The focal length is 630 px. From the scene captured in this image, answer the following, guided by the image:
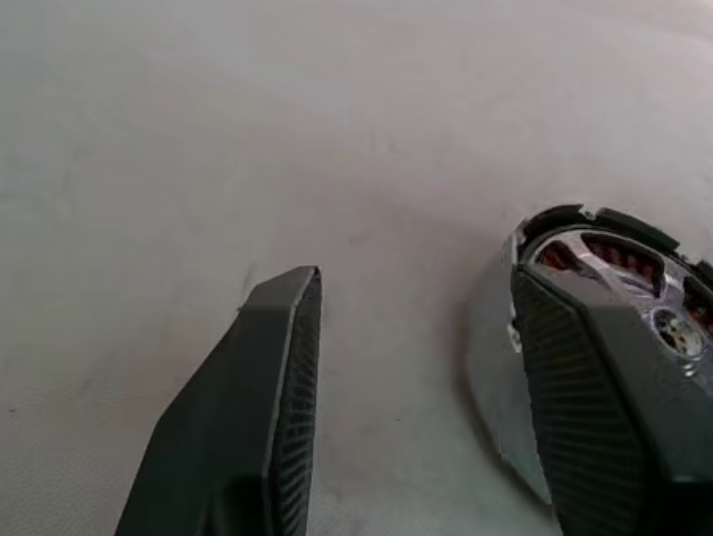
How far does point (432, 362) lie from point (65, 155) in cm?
11.4

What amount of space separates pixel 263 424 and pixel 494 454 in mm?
103

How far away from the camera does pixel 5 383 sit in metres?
0.12

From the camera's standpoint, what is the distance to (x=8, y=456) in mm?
116

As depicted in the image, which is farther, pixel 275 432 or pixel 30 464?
pixel 30 464

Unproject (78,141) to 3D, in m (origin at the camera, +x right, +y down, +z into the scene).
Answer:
(-0.078, -0.036, 0.171)

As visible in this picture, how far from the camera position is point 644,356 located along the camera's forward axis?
0.07 meters

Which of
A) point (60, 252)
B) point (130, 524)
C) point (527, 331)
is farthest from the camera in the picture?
point (60, 252)

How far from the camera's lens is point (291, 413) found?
72mm

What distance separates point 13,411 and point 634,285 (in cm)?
16.0

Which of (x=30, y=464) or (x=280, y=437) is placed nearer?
(x=280, y=437)

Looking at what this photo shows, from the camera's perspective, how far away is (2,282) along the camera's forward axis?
136 mm

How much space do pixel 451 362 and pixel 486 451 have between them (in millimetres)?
24

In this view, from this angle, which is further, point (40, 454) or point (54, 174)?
point (54, 174)

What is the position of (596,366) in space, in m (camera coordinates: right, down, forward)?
(0.027, 0.011, 0.071)

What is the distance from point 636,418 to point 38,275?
0.420 feet

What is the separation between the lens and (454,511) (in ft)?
0.47

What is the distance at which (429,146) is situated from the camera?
233 millimetres

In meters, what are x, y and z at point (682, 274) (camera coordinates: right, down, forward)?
(0.096, 0.002, 0.184)

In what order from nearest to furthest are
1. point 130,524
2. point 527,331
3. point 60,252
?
point 130,524 < point 527,331 < point 60,252

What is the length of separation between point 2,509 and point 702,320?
0.18 meters

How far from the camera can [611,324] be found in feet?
0.25

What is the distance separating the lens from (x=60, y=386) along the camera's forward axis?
12.7 centimetres
